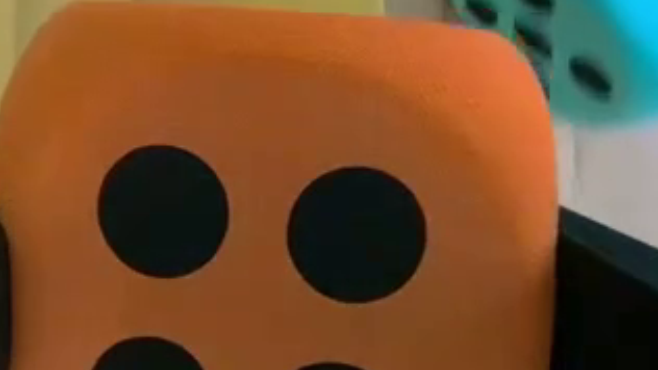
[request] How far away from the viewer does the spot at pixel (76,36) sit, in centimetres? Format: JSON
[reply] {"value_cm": 8.3}
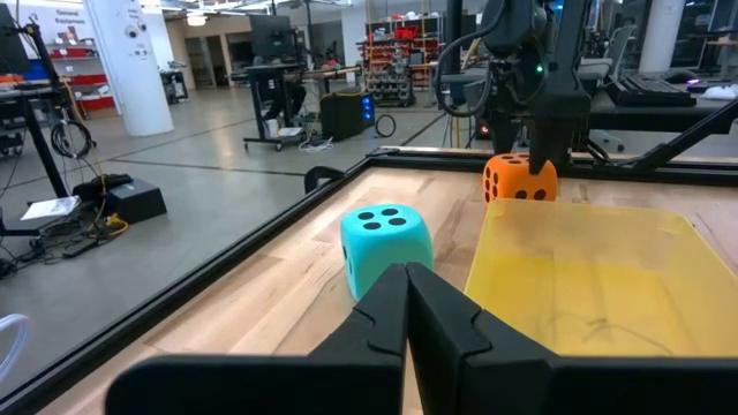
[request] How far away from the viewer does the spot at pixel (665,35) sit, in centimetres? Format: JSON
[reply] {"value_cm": 416.4}
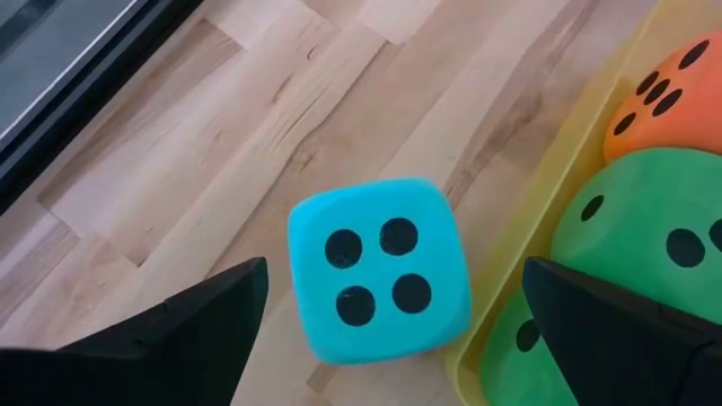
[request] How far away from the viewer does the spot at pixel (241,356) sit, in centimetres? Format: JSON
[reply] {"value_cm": 9.1}
